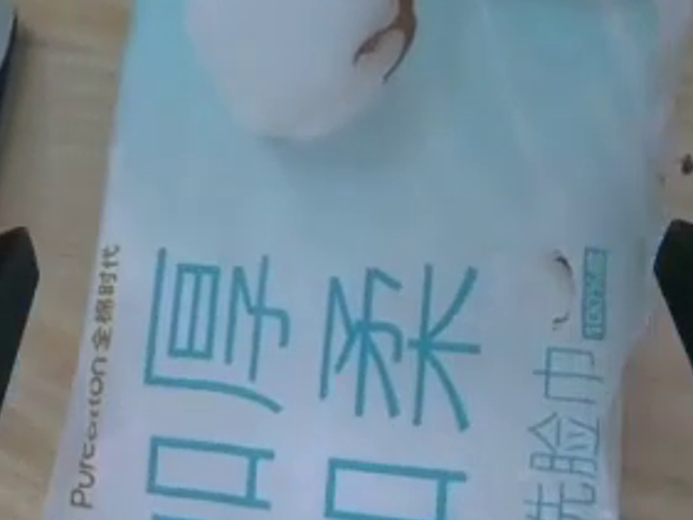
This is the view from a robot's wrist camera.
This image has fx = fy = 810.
Where in the image do you see a tissue pack, and how far from the camera (in cm)? If something is missing from the image, reply "null".
=> x=368, y=287, 13 centimetres
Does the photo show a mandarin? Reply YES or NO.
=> NO
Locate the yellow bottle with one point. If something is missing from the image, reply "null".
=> null
